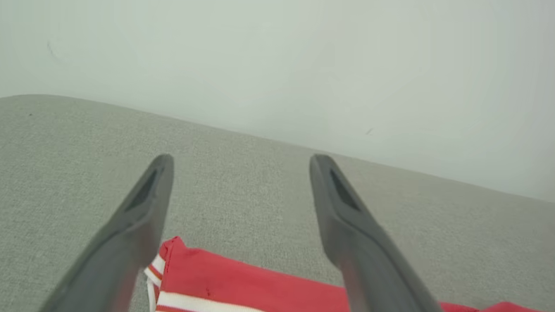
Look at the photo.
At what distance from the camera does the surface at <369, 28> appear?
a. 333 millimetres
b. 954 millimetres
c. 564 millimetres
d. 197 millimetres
c.
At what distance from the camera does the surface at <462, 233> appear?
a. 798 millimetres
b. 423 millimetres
b.
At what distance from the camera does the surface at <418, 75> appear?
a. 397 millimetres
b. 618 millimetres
b.
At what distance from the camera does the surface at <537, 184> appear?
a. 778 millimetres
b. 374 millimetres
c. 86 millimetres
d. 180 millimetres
a.
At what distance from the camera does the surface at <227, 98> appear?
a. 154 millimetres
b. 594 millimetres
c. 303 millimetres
b.
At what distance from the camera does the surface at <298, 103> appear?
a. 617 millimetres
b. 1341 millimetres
a.
